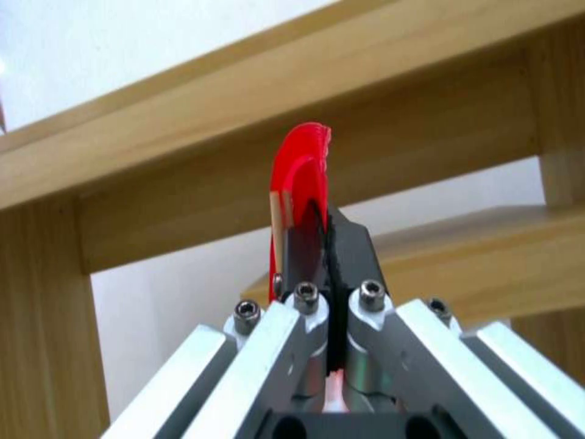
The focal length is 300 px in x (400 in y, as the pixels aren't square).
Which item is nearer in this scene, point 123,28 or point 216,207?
point 216,207

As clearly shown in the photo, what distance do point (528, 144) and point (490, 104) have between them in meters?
0.109

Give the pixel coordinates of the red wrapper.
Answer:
(301, 162)

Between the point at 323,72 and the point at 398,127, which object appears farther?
the point at 398,127

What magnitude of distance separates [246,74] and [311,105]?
4.15 inches

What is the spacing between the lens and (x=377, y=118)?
0.726m

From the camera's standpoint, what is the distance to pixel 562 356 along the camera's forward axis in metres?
0.579

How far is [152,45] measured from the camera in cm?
121.2

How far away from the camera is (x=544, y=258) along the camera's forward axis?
1.342 feet

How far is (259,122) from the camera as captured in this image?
0.441m

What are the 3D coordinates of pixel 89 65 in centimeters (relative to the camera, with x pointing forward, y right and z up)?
(126.7, -87.5, 50.0)

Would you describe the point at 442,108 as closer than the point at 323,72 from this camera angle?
No

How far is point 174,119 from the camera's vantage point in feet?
1.530

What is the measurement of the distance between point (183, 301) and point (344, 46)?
3.372 feet

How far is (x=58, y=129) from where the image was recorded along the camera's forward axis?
0.501 metres

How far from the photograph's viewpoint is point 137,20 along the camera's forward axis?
1.221 metres

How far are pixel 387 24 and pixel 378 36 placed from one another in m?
0.017

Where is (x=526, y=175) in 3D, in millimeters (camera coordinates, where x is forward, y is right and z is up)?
(951, 762, 109)
